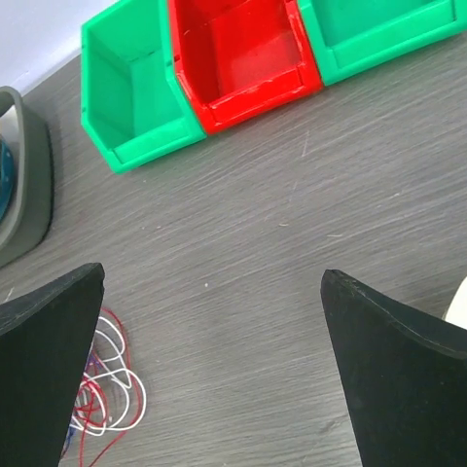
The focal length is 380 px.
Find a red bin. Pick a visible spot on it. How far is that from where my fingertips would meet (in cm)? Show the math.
Where the fingertips would meet: pixel (210, 279), depth ≈ 14.9 cm
Red bin: pixel (242, 55), depth ≈ 42.0 cm
Ahead = object depth − fingertip depth = 42.0 − 14.9 = 27.1 cm
Right of the fingertips ≈ 3.1 cm
Down from the fingertips ≈ -21.4 cm
Distance = √(ahead² + right² + down²) = √(27.1² + 3.1² + (-21.4)²) = 34.7 cm
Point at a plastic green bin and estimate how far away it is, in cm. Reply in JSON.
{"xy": [362, 44], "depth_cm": 31.1}
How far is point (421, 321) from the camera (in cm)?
9.1
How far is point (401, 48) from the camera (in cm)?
30.8
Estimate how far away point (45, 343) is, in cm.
10.1
